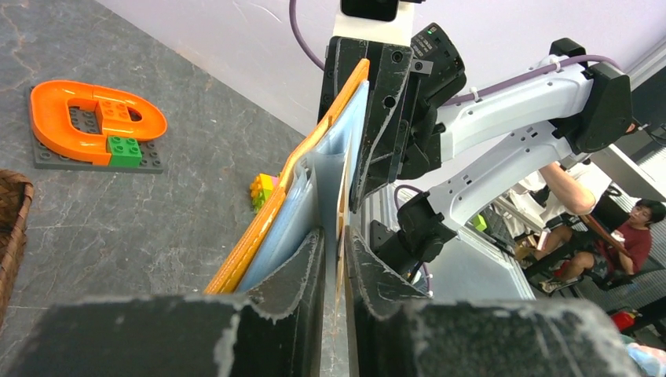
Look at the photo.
**How far into the scene is the wicker basket at <17, 190>, counting from the camera (inches)? Answer in a sentence.**
The wicker basket at <17, 190> is at a depth of 10.4 in.

**Check whether the wicker basket at <17, 190> lies right of the TCP.**
no

